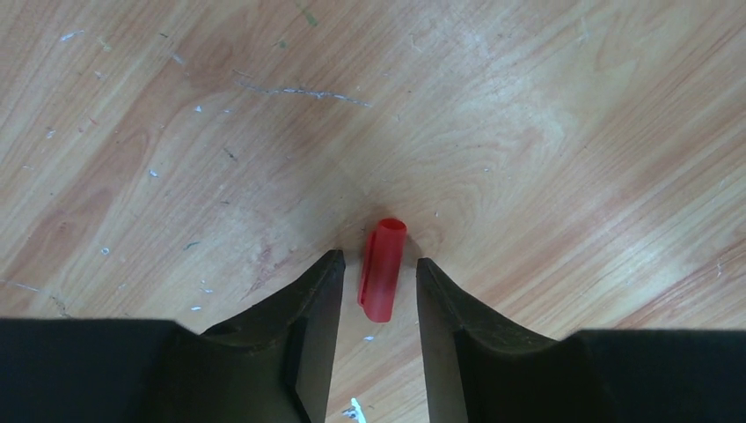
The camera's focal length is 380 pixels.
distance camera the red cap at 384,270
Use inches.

5.6in

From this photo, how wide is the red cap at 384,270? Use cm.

1.4cm

